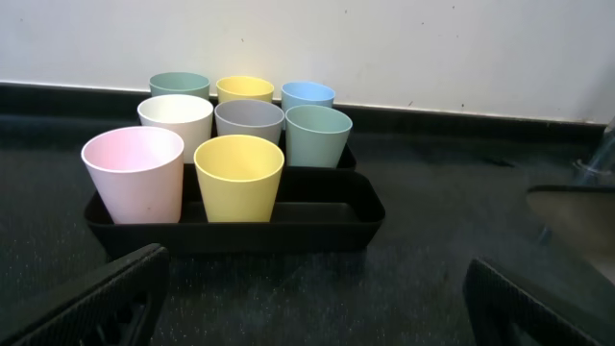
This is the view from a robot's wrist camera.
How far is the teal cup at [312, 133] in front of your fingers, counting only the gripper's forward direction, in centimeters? 24.1 cm
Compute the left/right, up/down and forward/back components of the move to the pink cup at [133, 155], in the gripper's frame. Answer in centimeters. Left: 16.0 cm, down: 3.4 cm, forward: 17.2 cm
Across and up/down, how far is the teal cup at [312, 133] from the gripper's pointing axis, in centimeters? Left: 0.3 cm, down: 3.4 cm
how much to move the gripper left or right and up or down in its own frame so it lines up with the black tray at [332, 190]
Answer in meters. Right: 0.020 m, down: 0.101 m
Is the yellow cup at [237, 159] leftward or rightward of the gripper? Left
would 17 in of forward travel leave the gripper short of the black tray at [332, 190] Nope
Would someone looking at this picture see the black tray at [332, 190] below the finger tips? Nope
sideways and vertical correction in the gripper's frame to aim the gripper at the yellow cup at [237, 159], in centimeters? Left: 7.4 cm, down: 4.7 cm
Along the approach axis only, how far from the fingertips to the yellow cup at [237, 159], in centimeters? 19.8 cm
